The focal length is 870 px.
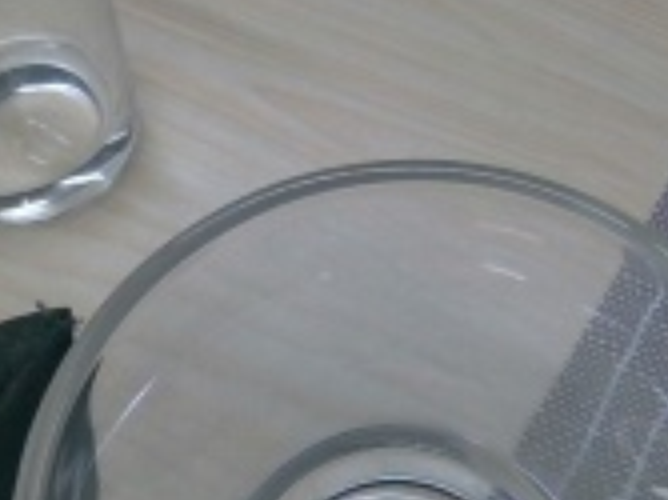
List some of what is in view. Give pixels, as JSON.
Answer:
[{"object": "glass tumbler", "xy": [434, 498]}]

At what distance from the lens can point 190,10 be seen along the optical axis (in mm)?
289

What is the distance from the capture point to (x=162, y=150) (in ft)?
0.852

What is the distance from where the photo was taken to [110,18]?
8.86 inches

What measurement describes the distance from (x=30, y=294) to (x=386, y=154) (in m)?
0.109

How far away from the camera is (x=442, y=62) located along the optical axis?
0.902 feet

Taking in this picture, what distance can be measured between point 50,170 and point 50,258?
0.026 m

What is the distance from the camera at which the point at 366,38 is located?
11.06 inches

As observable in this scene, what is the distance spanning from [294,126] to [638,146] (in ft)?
0.332

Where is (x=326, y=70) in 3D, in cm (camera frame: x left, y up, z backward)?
(0.3, 5.6, -27.4)

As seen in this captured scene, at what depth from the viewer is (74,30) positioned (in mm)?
205

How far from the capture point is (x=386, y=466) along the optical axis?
0.133 m

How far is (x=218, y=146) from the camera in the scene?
260 millimetres

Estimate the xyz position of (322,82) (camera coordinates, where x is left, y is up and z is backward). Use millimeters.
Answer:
(4, 52, -272)
